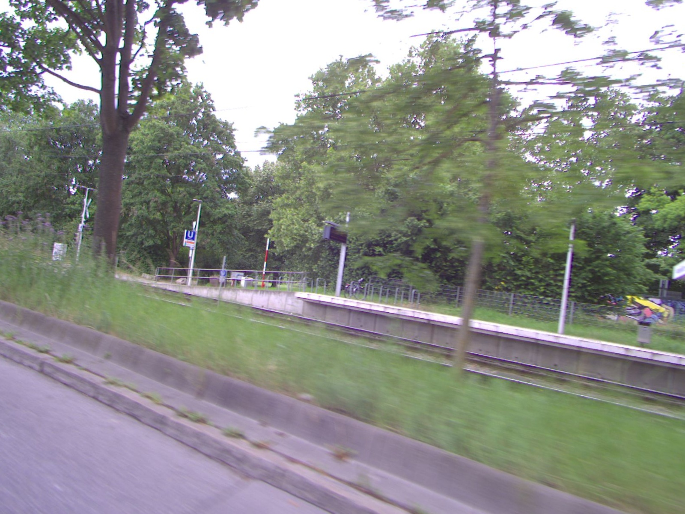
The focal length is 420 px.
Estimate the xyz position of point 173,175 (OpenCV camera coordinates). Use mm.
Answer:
(-15226, -7007, 37677)

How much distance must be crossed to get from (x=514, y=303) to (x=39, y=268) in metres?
19.4

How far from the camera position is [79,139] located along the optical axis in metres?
37.5

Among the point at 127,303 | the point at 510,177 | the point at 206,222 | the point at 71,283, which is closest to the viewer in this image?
the point at 510,177

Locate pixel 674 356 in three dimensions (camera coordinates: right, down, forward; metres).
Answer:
(9.36, 2.71, 12.21)

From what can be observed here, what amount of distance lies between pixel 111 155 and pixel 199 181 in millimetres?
27719

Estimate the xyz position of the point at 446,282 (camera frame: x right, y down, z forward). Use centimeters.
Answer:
(542, 128, 2233)

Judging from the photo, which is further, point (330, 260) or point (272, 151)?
point (330, 260)

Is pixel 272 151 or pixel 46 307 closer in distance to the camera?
pixel 272 151

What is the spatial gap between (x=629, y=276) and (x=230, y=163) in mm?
28997

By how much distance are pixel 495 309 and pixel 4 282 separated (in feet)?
62.8

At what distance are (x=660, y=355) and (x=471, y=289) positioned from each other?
10.7 metres

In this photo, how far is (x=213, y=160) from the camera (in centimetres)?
3305

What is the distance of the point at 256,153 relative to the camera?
4.67 metres

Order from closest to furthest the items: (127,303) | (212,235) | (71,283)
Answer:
(127,303)
(71,283)
(212,235)

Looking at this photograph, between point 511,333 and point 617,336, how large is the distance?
5.01 meters

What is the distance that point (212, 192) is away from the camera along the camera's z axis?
3320 cm

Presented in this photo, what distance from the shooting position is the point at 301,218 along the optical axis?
29667 mm

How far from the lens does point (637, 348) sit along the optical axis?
1337 centimetres

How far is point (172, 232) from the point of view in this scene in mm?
37524

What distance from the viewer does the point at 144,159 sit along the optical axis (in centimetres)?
3100

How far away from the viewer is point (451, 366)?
34.6ft
